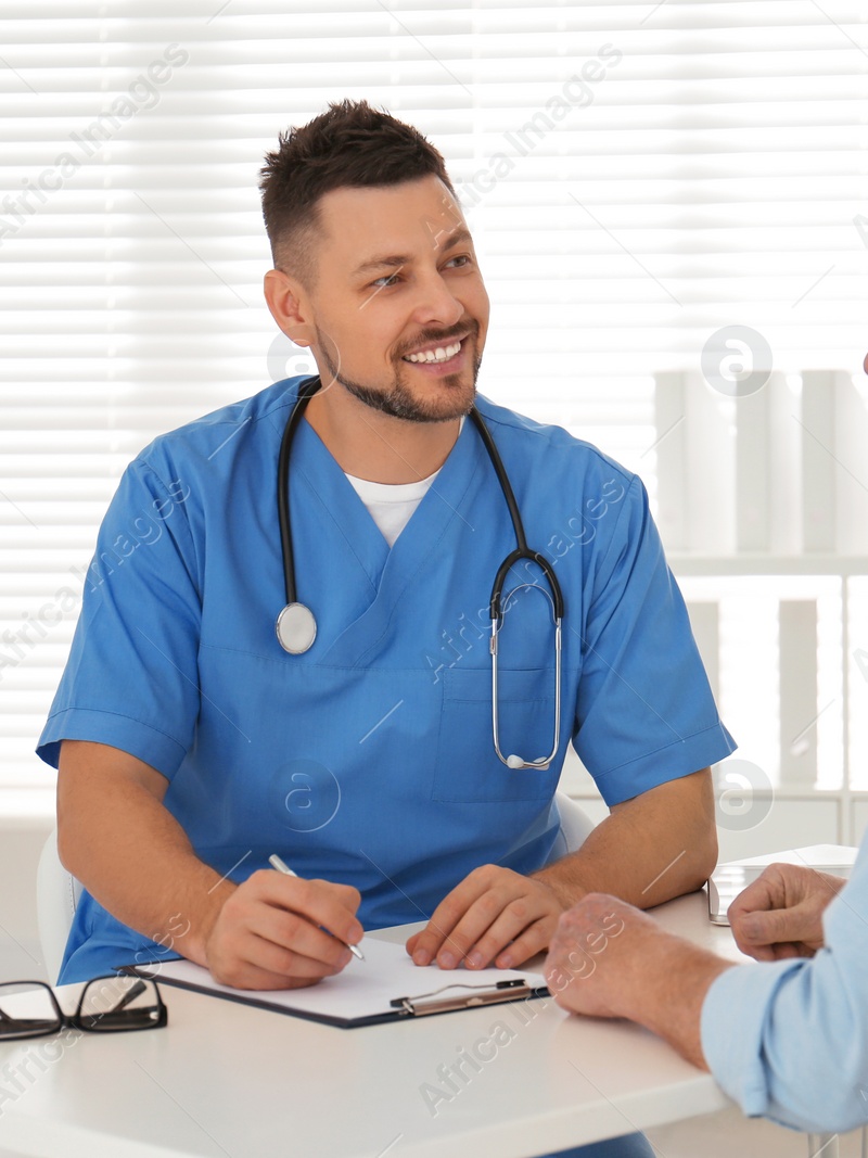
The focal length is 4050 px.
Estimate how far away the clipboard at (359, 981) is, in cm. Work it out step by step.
Edges: (119, 970), (548, 995)
Real span ≈ 37.7 cm
Apparent span = √((548 − 119)² + (995 − 970)²) = 430 px
Depth = focal length × real span / apparent span = 4050 × 37.7 / 430 = 355.1 cm
